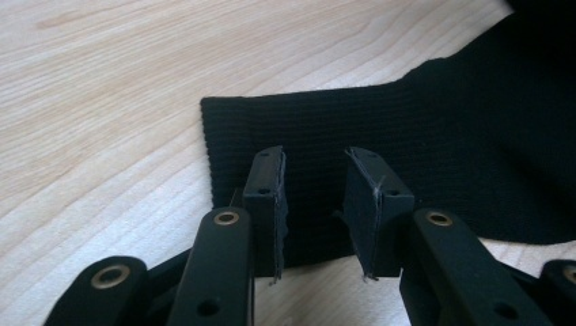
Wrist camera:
Given the point at (159, 22) and the point at (311, 169), the farther one from the lens is the point at (159, 22).
Given the point at (177, 152) and the point at (393, 256), the farther one from the lens is the point at (177, 152).
Given the point at (499, 23) and the point at (177, 250), the farther one from the lens is the point at (499, 23).
The point at (457, 204) has a depth from the camera of 4.5 in.
